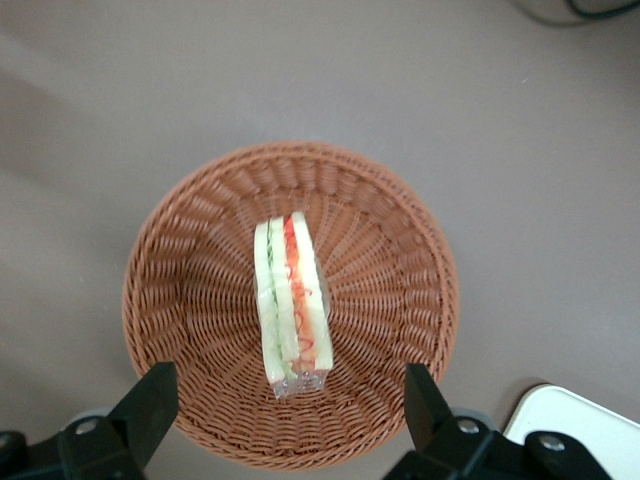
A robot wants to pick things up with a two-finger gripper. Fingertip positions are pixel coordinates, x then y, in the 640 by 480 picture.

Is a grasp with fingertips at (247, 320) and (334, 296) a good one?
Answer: Yes

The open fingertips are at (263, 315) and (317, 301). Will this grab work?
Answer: No

